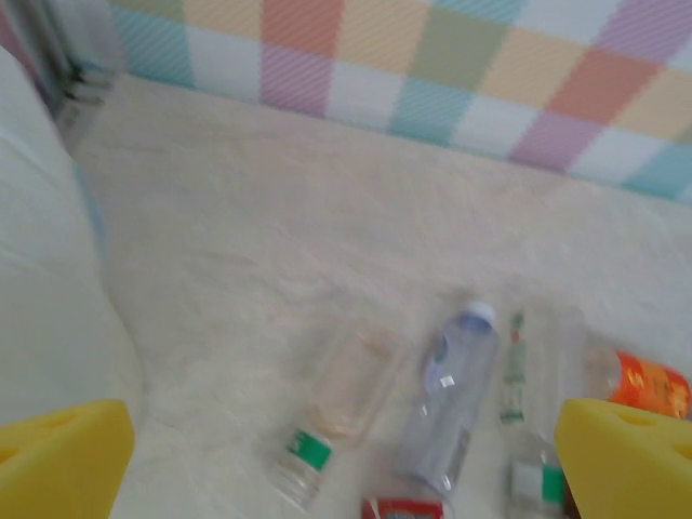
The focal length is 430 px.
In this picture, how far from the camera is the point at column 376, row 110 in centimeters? 55 centimetres
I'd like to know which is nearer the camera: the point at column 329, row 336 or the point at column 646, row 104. the point at column 329, row 336
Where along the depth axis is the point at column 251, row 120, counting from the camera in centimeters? 54 centimetres
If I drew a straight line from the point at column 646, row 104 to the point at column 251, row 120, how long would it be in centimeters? 47 centimetres
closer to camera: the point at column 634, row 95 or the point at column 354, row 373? the point at column 354, row 373
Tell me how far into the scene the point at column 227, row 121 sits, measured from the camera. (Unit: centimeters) 53 centimetres
